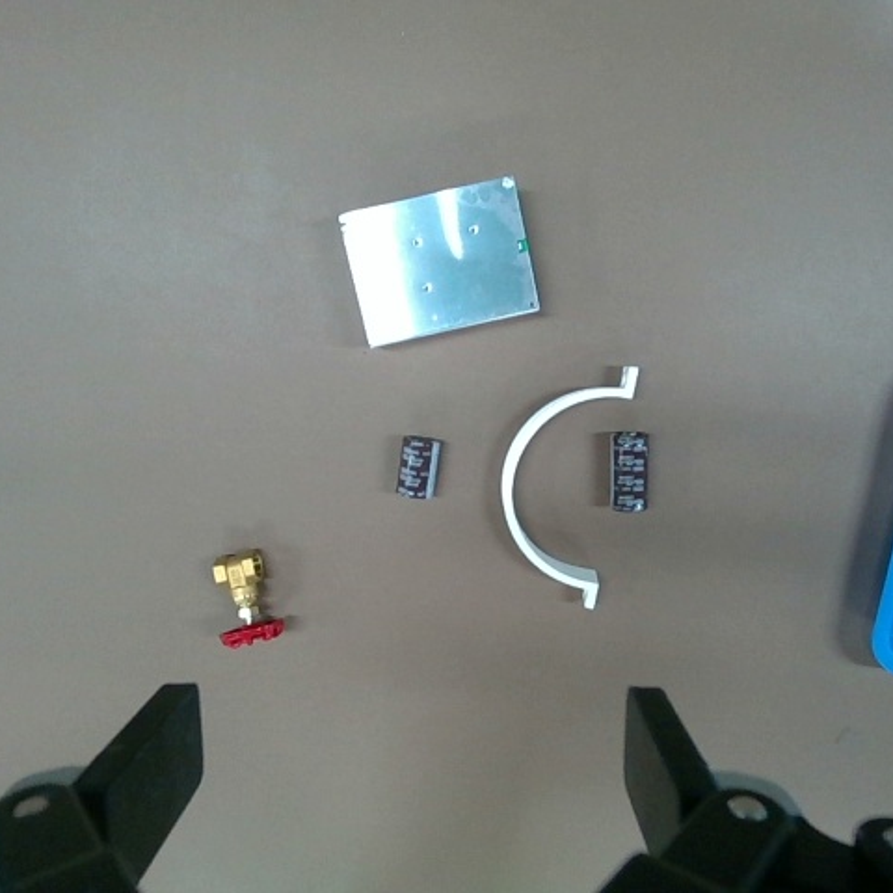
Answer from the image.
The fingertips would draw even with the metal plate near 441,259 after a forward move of 379 mm.
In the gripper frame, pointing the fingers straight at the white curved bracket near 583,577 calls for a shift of 112 mm right and 76 mm down.
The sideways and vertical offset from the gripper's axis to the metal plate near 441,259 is 2 mm left and 172 mm up.
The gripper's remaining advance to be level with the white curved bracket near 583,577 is 422 mm.
